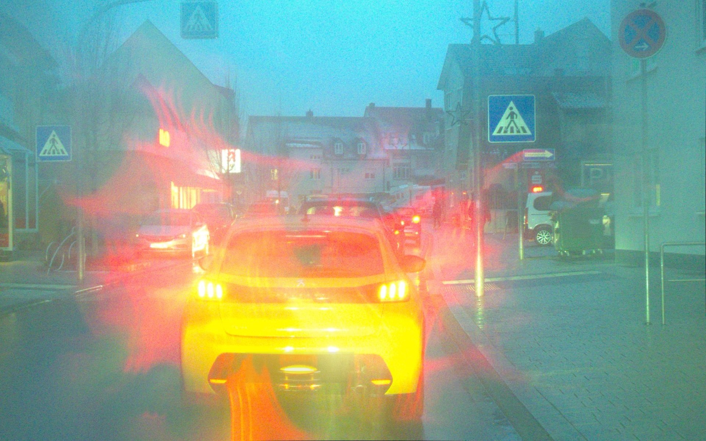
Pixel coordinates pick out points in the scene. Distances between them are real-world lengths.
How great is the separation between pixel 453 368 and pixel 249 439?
4.57ft

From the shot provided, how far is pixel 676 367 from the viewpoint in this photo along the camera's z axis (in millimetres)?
11056

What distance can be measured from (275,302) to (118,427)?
137cm

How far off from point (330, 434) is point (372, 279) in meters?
1.04

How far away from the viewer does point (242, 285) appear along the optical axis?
827 cm

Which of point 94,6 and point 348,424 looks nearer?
point 348,424

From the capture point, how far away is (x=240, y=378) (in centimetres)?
814

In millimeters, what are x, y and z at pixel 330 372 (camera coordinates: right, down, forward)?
(-134, 1001, 8106)

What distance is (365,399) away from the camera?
8138 millimetres

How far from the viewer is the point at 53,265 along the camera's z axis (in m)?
29.7

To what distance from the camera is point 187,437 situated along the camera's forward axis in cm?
806

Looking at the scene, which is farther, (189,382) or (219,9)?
(219,9)

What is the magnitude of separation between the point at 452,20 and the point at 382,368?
488 inches

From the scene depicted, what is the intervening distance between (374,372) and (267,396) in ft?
2.31

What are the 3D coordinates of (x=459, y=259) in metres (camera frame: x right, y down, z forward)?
(1.72, 0.68, 19.85)

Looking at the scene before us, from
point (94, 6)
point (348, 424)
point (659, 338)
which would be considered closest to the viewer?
point (348, 424)

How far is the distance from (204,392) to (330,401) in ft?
2.68

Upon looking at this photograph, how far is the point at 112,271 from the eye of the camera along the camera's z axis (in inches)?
1144

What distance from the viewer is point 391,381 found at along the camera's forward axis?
819 centimetres

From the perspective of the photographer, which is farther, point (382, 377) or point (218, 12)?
point (218, 12)

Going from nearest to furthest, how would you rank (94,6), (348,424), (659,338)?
(348,424) → (659,338) → (94,6)

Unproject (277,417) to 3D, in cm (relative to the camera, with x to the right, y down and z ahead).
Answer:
(-47, 128, 806)

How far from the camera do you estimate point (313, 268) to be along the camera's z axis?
27.0 ft
